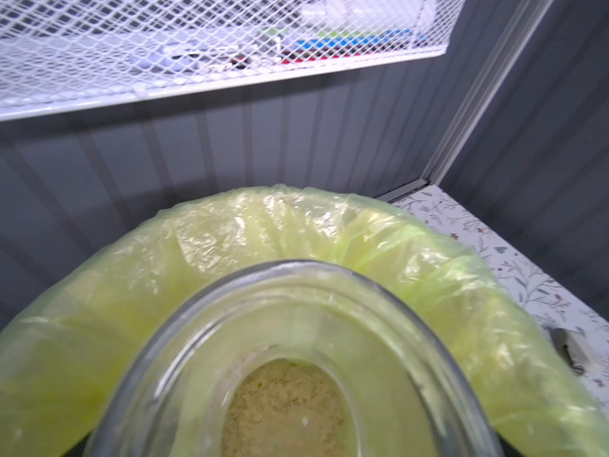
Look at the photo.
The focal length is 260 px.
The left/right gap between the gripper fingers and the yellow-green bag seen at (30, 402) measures 11.4 centimeters to the left.
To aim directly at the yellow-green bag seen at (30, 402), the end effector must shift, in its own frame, down.
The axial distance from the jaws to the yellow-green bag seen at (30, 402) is 0.5 centimeters.
